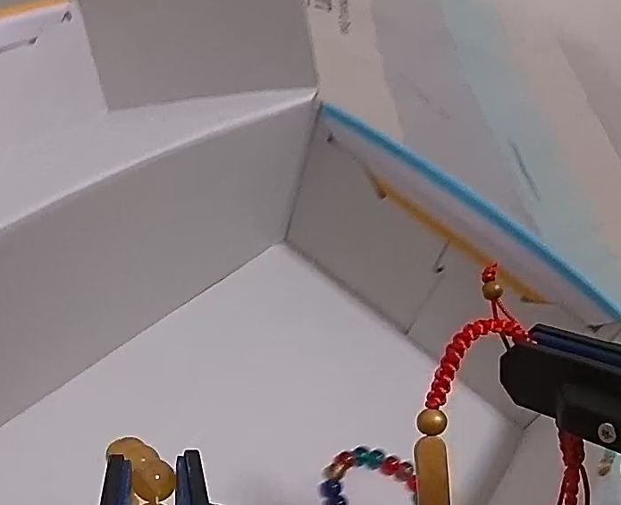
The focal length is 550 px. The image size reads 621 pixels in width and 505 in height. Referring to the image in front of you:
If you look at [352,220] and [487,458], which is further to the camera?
[352,220]

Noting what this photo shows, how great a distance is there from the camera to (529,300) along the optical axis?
1.010 feet

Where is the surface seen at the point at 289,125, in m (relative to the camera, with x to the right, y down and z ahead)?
(-0.010, -0.076, 0.328)

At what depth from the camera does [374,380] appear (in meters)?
0.340

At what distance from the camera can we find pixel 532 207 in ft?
1.925

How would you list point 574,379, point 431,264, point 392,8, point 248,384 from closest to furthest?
1. point 574,379
2. point 248,384
3. point 431,264
4. point 392,8

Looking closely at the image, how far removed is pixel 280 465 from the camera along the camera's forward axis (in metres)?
0.277

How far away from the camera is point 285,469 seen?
275mm

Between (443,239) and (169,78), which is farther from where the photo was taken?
(169,78)

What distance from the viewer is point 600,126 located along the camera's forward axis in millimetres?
877

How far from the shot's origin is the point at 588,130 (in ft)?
2.749

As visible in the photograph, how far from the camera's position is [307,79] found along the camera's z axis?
0.340m

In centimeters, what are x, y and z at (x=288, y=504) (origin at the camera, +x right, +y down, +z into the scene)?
(-0.7, 12.7, 26.1)

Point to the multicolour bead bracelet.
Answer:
[371,503]

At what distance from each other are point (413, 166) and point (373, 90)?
38.0 centimetres

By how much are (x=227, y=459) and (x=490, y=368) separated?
18.1cm

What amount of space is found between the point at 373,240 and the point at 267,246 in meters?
0.080

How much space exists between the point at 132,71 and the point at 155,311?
23.0 cm
